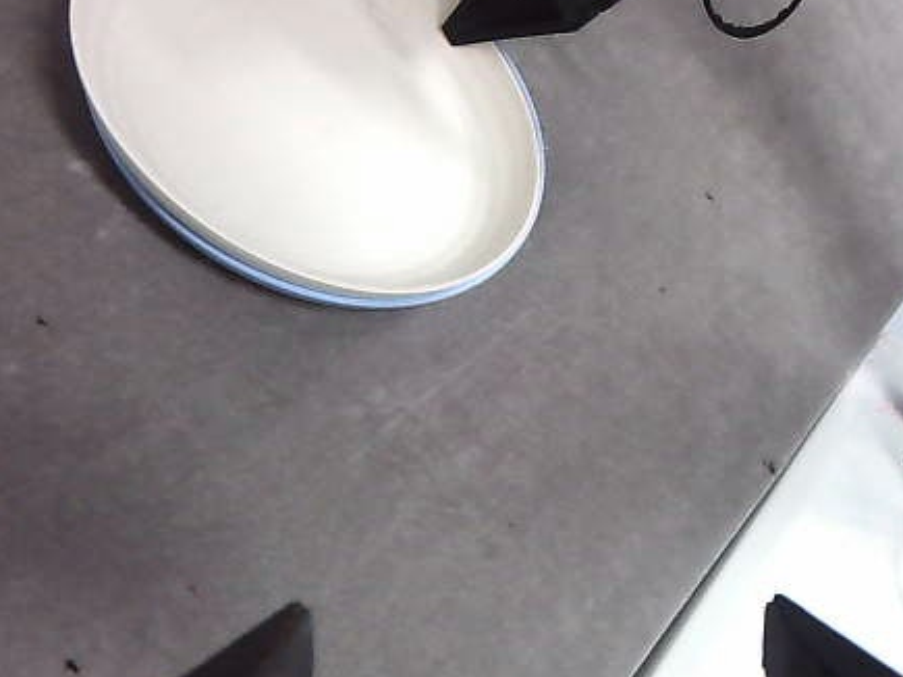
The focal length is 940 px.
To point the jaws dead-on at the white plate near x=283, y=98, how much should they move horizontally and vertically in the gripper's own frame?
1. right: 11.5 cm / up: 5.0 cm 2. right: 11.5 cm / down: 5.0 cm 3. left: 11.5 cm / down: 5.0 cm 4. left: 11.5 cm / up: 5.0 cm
4.
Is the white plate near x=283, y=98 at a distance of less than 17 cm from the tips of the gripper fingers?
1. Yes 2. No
2.
